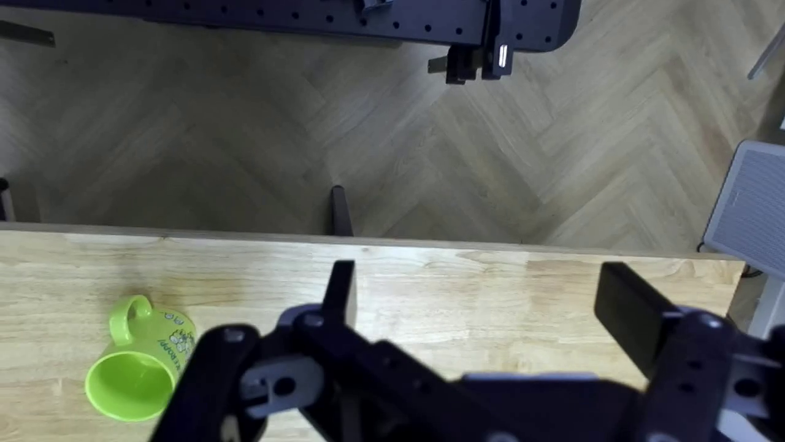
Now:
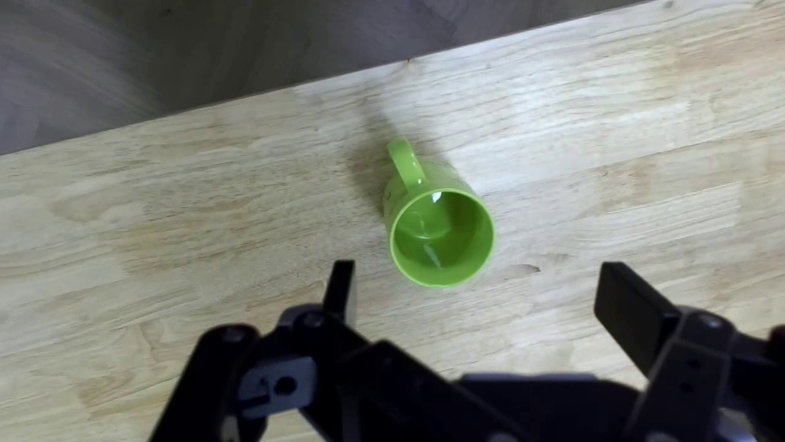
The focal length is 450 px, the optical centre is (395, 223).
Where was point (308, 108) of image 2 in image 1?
[74, 251]
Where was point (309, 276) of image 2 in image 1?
[46, 373]
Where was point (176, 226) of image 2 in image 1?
out of view
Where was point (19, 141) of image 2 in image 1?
out of view
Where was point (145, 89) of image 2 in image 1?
[20, 116]
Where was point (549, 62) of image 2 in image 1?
[275, 264]
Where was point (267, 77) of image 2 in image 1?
[147, 139]
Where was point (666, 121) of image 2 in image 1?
[359, 323]
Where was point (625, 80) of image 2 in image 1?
hidden
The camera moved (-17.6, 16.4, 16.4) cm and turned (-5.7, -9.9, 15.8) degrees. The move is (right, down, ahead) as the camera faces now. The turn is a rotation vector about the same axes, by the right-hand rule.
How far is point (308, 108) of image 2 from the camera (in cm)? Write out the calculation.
Same point in image 1: (74, 251)
Lens distortion: small
Corrected for the turn = (74, 251) rotated by (5.7, 9.9, -15.8) degrees = (192, 274)
Parallax in y = 274 − 108 = 166 px
Pixels from centre = 274 − 223 = 51 px
Depth = (focal length × move down − pixels from centre × move ahead) ÷ parallax = (450 × 16.4 − 51 × 16.4) ÷ 166 = (7380 − 836.4) ÷ 166 = 6543.6 ÷ 166 = 39.4 cm
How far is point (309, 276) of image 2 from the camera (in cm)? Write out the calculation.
Same point in image 1: (46, 373)
Lens distortion: small
Corrected for the turn = (46, 373) rotated by (5.7, 9.9, -15.8) degrees = (204, 380)
Parallax in x = 204 − 309 = -105 px
Pixels from centre = 204 − 395 = -191 px
Depth = (focal length × move right − pixels from centre × move ahead) ÷ parallax = (450 × (-17.6) − (-191) × 16.4) ÷ (-105) = (-7920 − (-3132.4)) ÷ (-105) = -4787.6 ÷ (-105) = 45.6 cm
